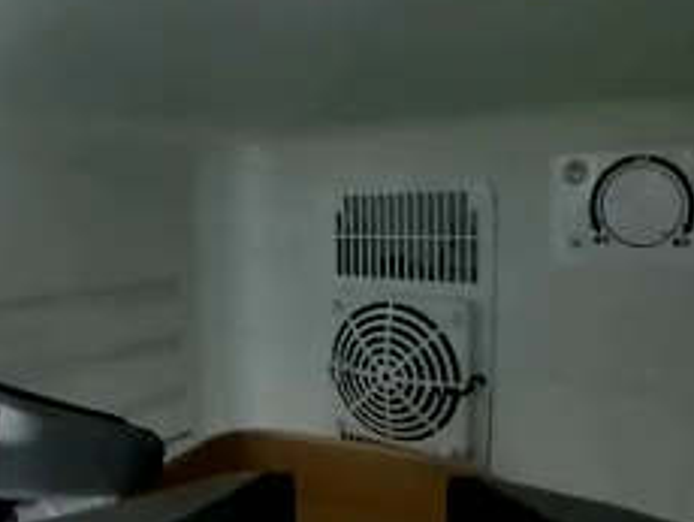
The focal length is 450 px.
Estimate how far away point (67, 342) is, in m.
0.26
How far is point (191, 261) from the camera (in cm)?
33.3
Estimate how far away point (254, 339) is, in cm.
31.7
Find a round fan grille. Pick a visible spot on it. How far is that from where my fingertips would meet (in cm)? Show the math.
Where the fingertips would meet: at (332, 470), depth ≈ 10.7 cm
Round fan grille: at (393, 360), depth ≈ 23.9 cm
Forward = object depth - fingertip depth = 23.9 - 10.7 = 13.2 cm
Right of the fingertips ≈ 2.5 cm
Down from the fingertips ≈ 0.3 cm
Distance = sqrt(forward^2 + right^2 + down^2) = sqrt(13.2^2 + 2.5^2 + 0.3^2) = 13.4 cm
